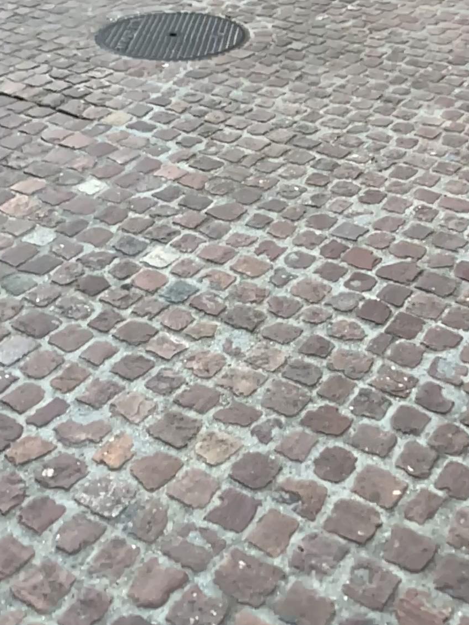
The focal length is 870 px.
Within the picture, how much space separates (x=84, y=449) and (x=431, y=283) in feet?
3.51

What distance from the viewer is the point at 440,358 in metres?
2.16

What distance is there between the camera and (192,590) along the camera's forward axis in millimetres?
1634

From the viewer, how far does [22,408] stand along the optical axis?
2.04m

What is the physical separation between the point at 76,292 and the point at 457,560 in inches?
49.1

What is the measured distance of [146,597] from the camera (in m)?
1.63

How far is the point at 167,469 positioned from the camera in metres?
1.87

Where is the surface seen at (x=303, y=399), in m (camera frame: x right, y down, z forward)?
(0.16, 0.20, 2.05)

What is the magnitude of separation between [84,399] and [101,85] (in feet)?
6.28

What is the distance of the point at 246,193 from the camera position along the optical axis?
9.31 ft

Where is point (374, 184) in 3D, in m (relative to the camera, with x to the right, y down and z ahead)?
(0.47, -0.43, 2.87)

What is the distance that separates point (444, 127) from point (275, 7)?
1587mm

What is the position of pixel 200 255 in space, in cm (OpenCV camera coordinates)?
(-10, -17, 254)

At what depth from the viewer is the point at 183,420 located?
1994mm

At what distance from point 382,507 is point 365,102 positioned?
6.88ft

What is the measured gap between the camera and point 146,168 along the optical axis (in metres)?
2.98

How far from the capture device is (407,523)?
1745mm
